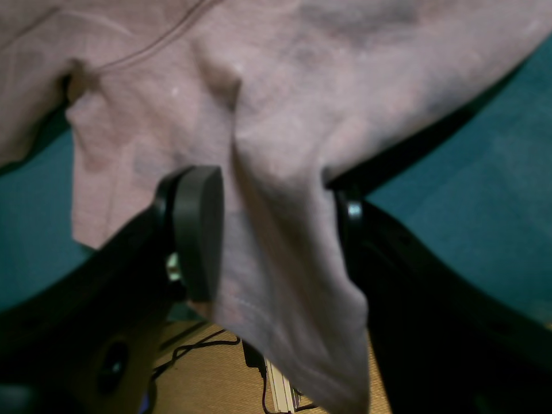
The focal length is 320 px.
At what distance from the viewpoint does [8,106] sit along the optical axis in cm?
14.5

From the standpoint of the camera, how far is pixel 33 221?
0.552 ft

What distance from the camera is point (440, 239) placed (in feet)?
0.380

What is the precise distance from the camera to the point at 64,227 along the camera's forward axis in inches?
6.38

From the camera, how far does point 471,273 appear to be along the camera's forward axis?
11.3 cm

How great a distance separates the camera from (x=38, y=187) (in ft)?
0.545

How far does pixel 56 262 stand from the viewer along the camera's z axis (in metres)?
0.165

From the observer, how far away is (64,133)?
15.7 cm

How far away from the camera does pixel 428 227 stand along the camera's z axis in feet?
0.384
